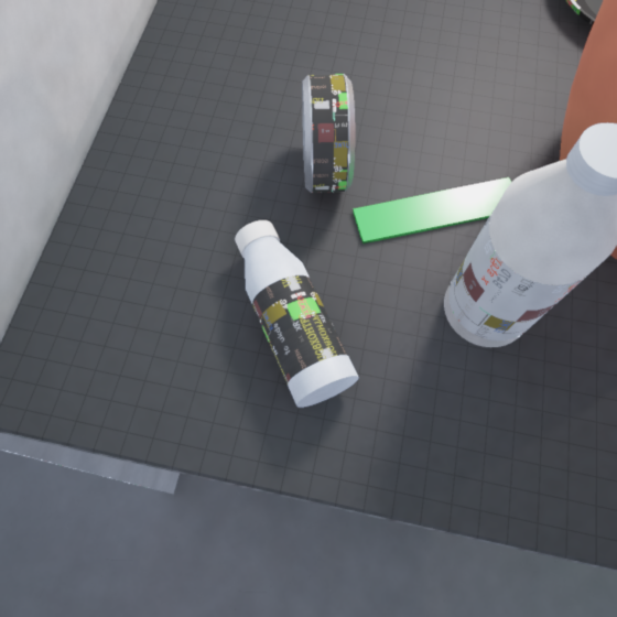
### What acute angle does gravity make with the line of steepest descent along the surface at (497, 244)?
0 degrees

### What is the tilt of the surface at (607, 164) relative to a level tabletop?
0 degrees

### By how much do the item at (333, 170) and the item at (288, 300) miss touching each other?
4.0 centimeters

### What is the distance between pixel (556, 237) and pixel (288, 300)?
16.5 centimeters

